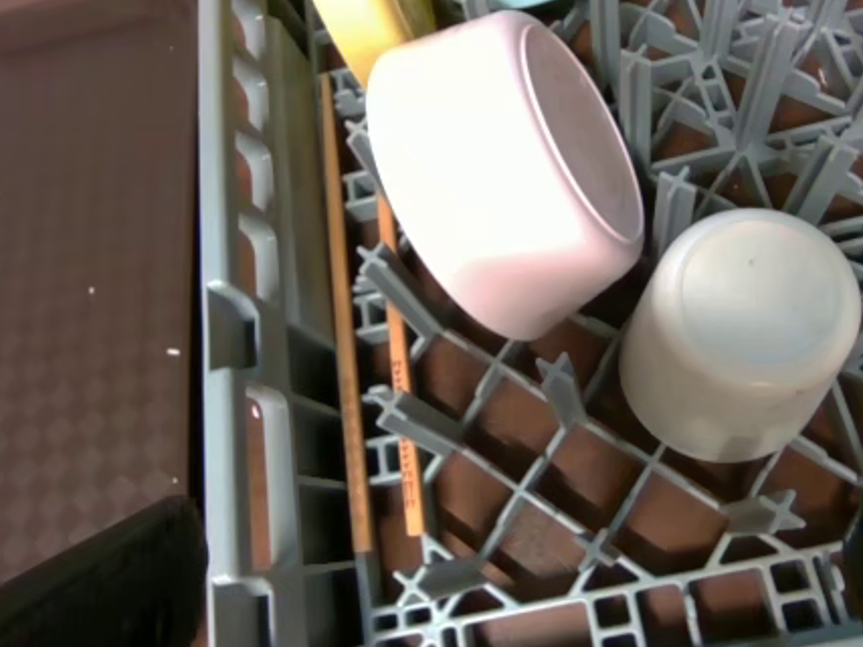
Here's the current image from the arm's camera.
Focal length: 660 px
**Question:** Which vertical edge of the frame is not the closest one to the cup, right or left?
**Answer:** left

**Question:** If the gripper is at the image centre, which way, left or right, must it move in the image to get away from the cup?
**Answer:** left

